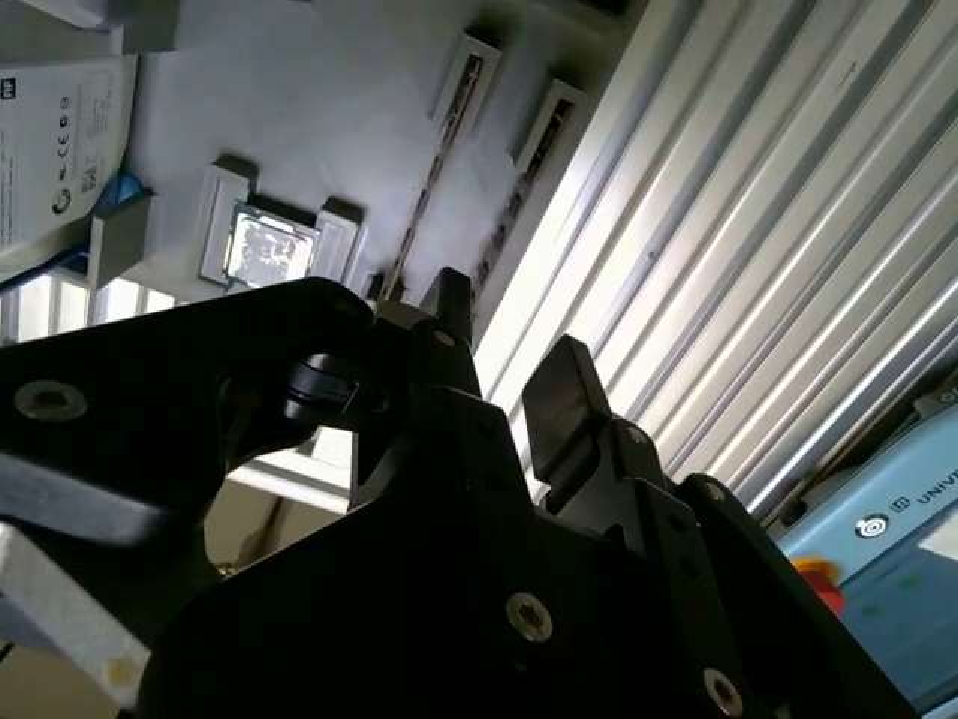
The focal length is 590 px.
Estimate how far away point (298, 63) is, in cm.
22.9
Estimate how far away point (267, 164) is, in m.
0.25
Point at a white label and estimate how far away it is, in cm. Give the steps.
Position in the image: (62, 111)
Endpoints: (62, 66), (62, 225)
Size in pixels = 225 - 66 = 159 px
Real size: about 5.7 cm
Distance from the camera = focal length * real size / size in pixels = 590 * 5.7 / 159 = 21.2 cm
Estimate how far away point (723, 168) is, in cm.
25.4
